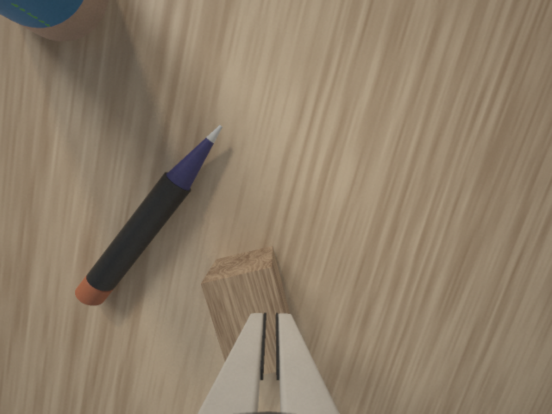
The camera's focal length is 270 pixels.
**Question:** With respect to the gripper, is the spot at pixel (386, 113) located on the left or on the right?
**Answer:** right

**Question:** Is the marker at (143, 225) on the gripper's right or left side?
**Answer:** left

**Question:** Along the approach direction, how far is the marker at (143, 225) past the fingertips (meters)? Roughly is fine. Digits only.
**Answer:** 0.03

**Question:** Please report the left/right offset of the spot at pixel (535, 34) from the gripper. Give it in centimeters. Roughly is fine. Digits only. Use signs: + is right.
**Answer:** +14

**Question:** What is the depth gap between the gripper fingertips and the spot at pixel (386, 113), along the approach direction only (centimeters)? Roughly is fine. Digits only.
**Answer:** 5

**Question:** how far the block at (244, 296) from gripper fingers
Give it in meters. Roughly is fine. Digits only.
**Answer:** 0.02

